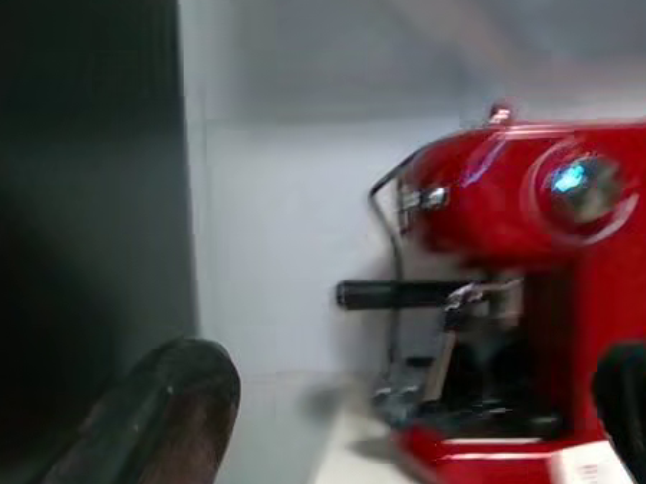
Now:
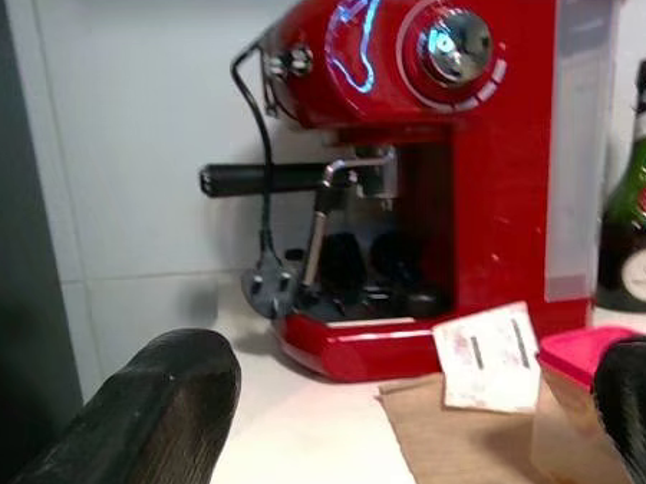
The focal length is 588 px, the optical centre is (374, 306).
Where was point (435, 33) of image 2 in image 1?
[564, 173]
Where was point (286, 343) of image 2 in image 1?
[407, 454]
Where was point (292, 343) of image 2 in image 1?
[413, 455]
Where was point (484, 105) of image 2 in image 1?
[611, 236]
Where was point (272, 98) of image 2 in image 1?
[406, 223]
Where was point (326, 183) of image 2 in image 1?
[454, 305]
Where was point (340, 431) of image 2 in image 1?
out of view
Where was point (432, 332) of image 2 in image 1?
[553, 456]
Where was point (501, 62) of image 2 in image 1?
[629, 198]
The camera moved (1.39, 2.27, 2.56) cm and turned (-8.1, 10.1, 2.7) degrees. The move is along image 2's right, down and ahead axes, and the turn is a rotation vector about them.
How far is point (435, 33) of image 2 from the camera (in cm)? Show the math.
In image 1: (564, 173)
Lens distortion: small
With the camera's turn undone = (564, 173) rotated by (8.1, -10.1, -2.7) degrees = (452, 83)
Disparity in y = 83 - 33 = 50 px
Pixels from centre = 83 - 306 = -223 px
Depth = (focal length * move down - pixels from centre * move ahead) / disparity = (588 * 2.27 - (-223) * 2.56) / 50 = (1334.76 - (-570.88)) / 50 = 1905.64 / 50 = 38.1 cm
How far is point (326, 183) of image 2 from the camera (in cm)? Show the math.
In image 1: (454, 305)
Lens distortion: small
With the camera's turn undone = (454, 305) rotated by (8.1, -10.1, -2.7) degrees = (348, 220)
Disparity in y = 220 - 183 = 37 px
Pixels from centre = 220 - 306 = -86 px
Depth = (focal length * move down - pixels from centre * move ahead) / disparity = (588 * 2.27 - (-86) * 2.56) / 37 = (1334.76 - (-220.16)) / 37 = 1554.92 / 37 = 42.0 cm
